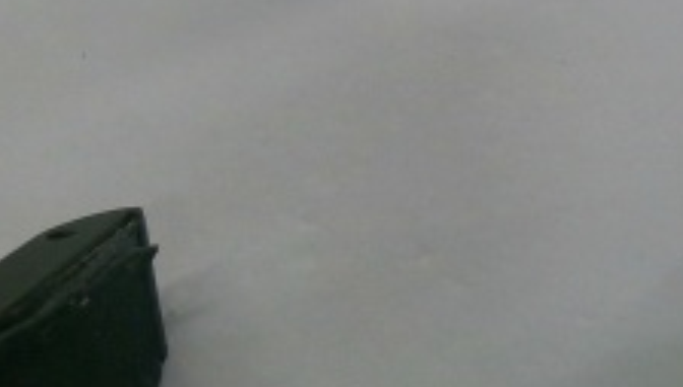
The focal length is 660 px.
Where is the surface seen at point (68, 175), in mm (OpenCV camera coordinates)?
(-44, -3, 118)

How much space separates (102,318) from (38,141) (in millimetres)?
55

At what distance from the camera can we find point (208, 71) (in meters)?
0.124

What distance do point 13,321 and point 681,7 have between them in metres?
0.117

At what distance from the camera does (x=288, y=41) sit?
0.411 ft

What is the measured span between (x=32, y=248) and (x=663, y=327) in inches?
3.36

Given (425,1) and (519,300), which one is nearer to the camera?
(519,300)

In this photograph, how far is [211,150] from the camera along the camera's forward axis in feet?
0.383

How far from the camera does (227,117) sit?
11.9 centimetres

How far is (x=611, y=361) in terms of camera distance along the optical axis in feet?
0.303

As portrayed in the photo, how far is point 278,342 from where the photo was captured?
0.101 metres

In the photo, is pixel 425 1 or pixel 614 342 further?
pixel 425 1

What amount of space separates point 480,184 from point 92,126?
67 millimetres

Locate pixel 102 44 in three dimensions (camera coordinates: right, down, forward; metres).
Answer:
(-0.042, -0.027, 0.130)

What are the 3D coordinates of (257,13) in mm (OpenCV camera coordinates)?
(-15, -33, 129)

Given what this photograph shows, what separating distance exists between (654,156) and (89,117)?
0.097 metres

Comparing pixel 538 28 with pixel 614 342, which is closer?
pixel 614 342

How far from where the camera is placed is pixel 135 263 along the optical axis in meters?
0.084

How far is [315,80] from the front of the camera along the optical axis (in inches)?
4.75

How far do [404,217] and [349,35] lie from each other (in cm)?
3.8

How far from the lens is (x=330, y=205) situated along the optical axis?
0.109m
